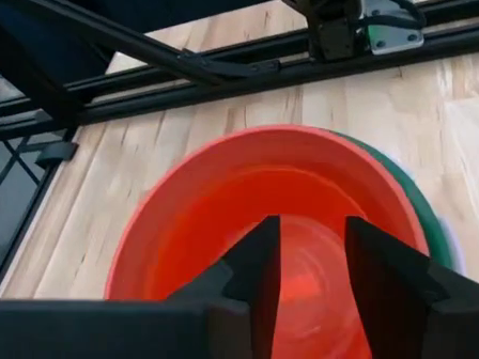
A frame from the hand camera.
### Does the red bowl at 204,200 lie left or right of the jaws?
left

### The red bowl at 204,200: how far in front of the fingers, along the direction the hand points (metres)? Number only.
0.084

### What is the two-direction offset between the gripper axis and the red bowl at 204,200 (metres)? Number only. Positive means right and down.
(-0.054, 0.031)

